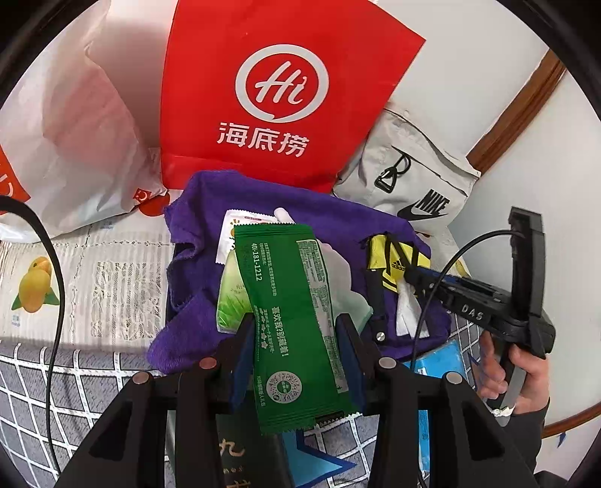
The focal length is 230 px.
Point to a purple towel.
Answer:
(195, 263)

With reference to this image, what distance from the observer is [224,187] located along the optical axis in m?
0.243

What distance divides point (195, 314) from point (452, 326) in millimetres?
380

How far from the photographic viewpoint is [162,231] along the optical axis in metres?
0.222

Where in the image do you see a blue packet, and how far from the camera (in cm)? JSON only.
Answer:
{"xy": [440, 360], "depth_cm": 20.3}

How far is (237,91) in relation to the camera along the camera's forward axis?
0.163m

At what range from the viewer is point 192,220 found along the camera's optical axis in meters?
0.203

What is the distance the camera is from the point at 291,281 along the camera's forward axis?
0.130 meters

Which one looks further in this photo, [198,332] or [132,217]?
[132,217]

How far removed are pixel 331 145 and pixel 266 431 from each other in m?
0.265

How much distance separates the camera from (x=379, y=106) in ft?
0.641

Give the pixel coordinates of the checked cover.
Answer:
(56, 394)

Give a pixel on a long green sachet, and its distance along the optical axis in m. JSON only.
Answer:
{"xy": [291, 319], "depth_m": 0.119}

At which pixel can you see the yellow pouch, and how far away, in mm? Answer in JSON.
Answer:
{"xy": [391, 263], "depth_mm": 302}

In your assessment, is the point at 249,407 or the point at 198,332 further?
the point at 198,332

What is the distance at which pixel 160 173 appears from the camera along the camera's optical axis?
0.809 ft

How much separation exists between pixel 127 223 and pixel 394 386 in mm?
278

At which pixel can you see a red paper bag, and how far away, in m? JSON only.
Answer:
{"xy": [278, 94], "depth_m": 0.173}

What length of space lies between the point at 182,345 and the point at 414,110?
15.13 inches

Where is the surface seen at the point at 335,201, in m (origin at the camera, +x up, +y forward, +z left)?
(0.079, 0.300, -0.053)

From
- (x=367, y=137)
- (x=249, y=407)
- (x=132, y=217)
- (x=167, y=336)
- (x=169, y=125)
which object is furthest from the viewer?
(x=367, y=137)

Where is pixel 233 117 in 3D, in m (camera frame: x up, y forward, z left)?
(0.140, 0.188, 0.061)

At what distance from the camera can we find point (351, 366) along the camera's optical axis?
86 mm
